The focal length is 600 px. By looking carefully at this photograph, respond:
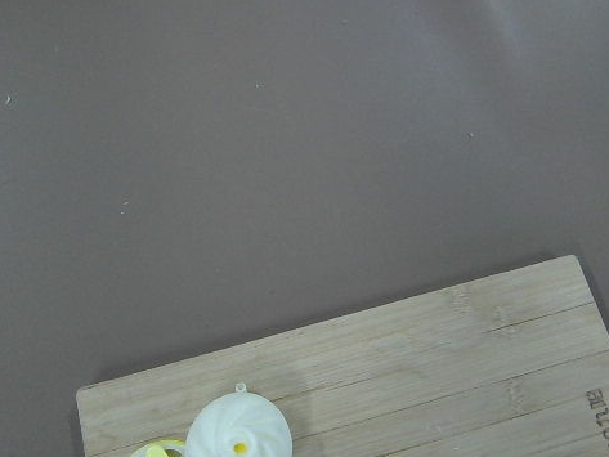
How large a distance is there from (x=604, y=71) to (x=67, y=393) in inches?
17.50

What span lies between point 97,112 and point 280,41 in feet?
0.480

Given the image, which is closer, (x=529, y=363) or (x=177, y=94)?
(x=529, y=363)

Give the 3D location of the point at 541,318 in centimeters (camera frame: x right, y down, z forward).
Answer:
(15.3, 5.8, 38.4)

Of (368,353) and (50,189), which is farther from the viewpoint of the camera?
(50,189)

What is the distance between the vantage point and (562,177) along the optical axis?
42.6 cm

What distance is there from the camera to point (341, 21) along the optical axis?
0.463 m

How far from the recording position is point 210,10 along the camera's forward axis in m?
0.465

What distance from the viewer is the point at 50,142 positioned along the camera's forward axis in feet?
1.424

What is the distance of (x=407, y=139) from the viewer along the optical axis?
0.434m

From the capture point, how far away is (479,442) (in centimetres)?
36.2

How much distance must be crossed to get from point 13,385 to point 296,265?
0.641 ft

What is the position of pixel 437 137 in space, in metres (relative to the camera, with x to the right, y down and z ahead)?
(0.097, -0.067, 0.435)

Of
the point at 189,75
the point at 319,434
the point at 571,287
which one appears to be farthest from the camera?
the point at 189,75

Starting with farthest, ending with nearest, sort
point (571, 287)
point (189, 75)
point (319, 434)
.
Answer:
point (189, 75) > point (571, 287) > point (319, 434)

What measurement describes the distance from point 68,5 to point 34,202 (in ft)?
0.532

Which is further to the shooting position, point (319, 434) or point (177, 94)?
point (177, 94)

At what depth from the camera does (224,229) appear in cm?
41.6

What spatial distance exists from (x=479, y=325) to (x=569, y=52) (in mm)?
229

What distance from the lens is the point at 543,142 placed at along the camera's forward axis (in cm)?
43.3

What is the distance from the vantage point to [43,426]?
1.240 ft

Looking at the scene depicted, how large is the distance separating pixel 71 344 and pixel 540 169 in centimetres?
34.3

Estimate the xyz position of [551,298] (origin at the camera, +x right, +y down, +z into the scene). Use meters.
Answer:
(0.161, 0.045, 0.388)
